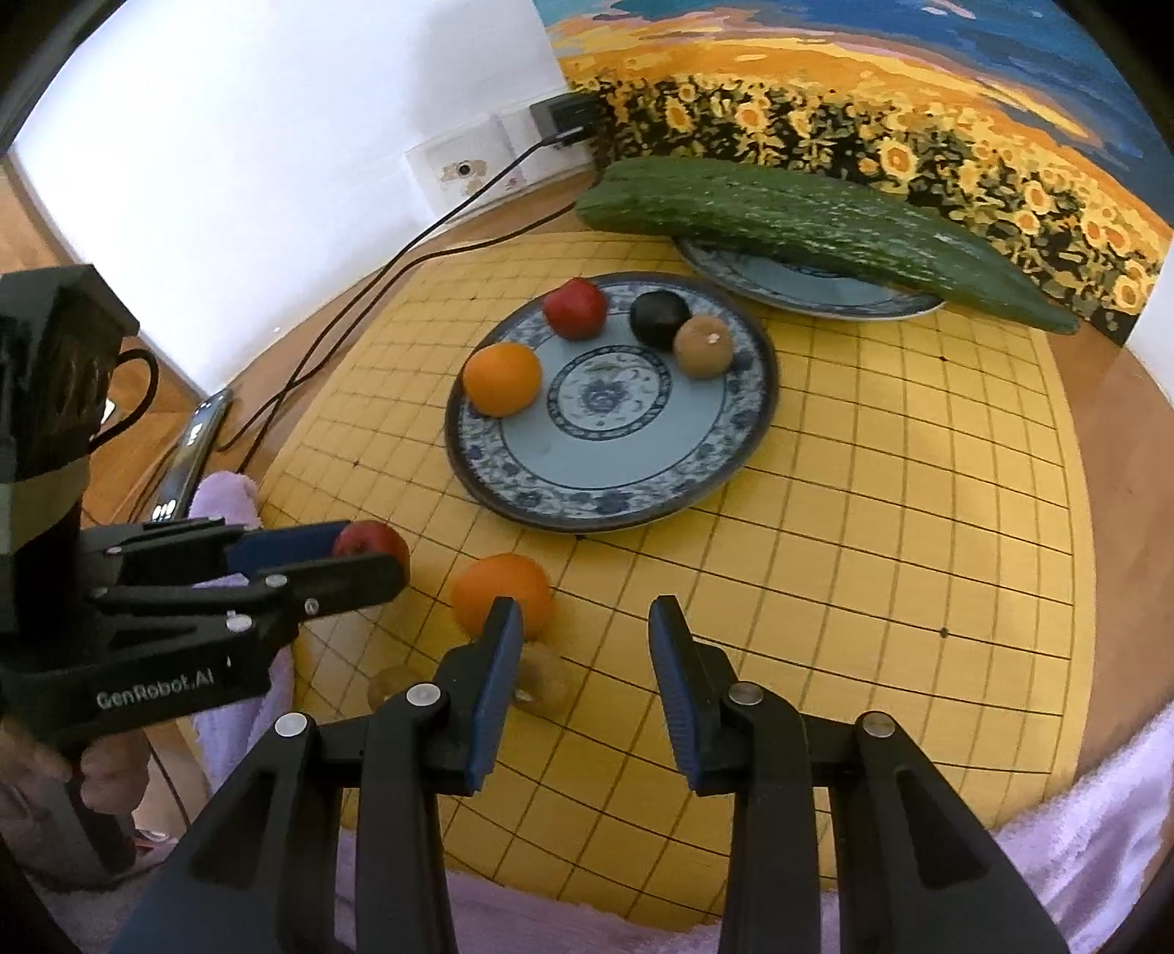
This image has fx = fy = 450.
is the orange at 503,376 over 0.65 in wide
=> yes
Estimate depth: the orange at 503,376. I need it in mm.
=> around 183 mm
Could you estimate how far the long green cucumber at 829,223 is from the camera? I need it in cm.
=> around 16 cm
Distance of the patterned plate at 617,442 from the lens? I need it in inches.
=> around 7 in
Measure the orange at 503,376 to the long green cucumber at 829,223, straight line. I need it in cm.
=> around 16 cm
